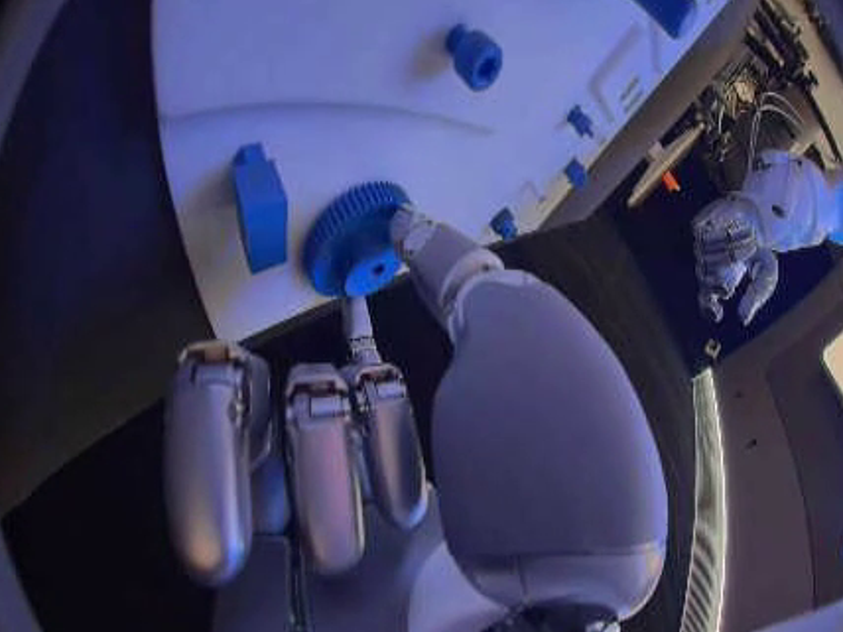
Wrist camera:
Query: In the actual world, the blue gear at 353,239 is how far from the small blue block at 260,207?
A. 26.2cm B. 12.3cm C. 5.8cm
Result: C
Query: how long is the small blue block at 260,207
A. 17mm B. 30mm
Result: B
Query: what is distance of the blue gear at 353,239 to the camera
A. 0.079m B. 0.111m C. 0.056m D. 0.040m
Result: B
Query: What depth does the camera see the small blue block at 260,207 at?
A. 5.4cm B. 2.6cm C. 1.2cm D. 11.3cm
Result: A
